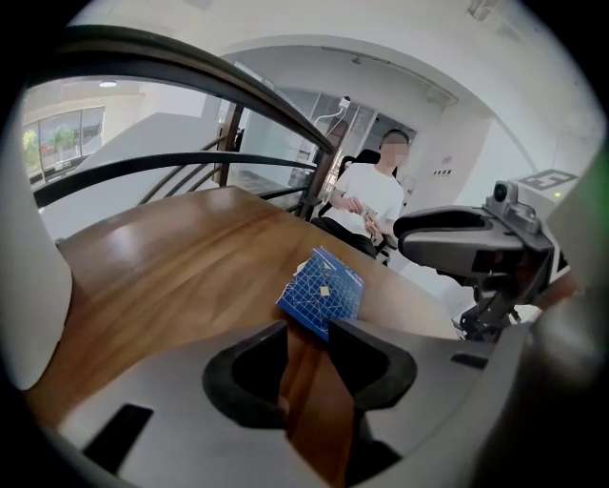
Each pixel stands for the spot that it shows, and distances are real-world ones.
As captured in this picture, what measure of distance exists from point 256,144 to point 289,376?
448.2 centimetres

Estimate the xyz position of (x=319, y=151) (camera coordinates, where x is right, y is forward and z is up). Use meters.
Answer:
(0.095, 0.995, 0.741)

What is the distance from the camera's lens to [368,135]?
2400 mm

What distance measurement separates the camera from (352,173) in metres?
0.916

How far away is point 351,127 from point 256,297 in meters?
3.569

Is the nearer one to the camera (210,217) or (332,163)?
(210,217)

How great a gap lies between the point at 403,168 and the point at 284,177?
273.8 centimetres

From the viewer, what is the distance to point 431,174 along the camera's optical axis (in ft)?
4.659

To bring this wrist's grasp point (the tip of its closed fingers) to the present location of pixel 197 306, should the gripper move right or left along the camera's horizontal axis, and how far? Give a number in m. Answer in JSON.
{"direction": "left", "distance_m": 0.098}

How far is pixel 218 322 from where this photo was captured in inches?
3.73

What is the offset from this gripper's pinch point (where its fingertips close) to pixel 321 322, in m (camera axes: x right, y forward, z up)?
(0.004, 0.005, -0.013)

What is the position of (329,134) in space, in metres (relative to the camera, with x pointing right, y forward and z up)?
(0.202, 1.082, 0.992)

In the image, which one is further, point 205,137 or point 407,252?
point 205,137

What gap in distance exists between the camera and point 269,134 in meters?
3.114

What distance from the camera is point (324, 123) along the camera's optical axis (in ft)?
8.498

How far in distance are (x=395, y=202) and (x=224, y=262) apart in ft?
3.456

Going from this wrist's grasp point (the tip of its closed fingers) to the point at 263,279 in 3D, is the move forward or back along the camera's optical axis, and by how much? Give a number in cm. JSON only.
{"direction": "forward", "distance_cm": 3.6}

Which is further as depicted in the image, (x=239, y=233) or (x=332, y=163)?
(x=332, y=163)

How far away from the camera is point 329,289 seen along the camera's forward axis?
13.5 cm

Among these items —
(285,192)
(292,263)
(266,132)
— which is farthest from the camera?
(266,132)

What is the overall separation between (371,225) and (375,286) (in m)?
0.592

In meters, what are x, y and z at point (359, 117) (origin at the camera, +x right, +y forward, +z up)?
(1.075, 2.274, 2.652)

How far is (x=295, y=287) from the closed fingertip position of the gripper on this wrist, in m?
0.029

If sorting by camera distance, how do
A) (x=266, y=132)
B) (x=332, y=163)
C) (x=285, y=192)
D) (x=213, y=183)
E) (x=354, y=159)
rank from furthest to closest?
(x=266, y=132)
(x=213, y=183)
(x=332, y=163)
(x=354, y=159)
(x=285, y=192)

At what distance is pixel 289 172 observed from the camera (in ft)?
10.989

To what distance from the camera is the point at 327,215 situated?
3.155 ft

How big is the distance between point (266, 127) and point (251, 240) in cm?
432.1
